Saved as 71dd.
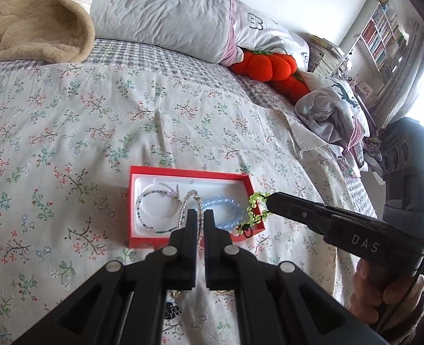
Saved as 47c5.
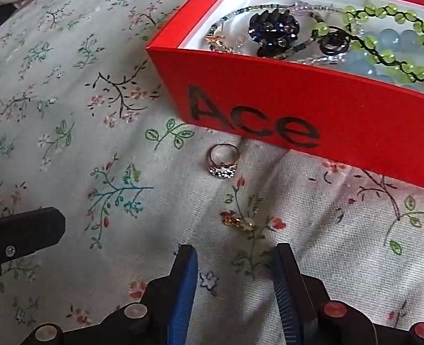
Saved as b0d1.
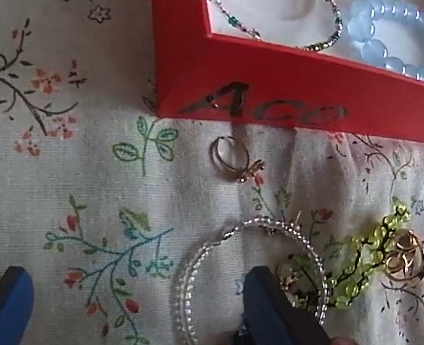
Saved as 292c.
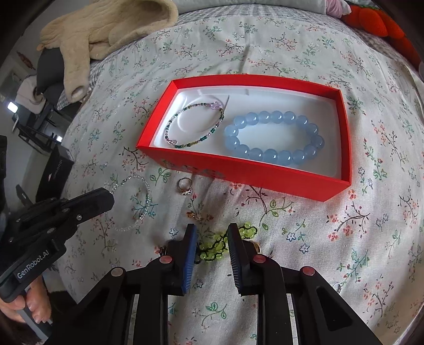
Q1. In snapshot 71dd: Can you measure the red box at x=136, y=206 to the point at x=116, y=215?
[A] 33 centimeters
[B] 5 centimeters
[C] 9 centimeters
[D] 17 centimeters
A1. [B]

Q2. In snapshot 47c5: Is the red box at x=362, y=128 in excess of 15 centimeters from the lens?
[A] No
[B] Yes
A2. [A]

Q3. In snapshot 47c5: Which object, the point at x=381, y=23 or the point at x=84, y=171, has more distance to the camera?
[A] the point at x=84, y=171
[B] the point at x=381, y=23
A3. [A]

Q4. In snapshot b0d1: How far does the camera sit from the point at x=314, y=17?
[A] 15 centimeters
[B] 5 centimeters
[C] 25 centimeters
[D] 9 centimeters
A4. [A]

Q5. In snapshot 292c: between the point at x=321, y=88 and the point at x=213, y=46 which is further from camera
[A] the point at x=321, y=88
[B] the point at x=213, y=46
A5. [B]

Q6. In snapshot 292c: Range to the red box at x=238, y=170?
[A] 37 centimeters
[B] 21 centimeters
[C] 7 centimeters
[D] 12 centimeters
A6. [D]

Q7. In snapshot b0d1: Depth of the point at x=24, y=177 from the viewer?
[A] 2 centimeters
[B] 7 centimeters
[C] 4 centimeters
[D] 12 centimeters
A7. [D]

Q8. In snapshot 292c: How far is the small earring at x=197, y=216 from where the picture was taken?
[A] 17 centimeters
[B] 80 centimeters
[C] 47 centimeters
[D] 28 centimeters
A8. [A]

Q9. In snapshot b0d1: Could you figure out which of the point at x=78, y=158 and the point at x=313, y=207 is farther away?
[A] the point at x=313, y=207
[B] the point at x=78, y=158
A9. [A]

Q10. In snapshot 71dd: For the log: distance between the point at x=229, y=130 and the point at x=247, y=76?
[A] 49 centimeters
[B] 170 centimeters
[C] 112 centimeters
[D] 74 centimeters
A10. [A]

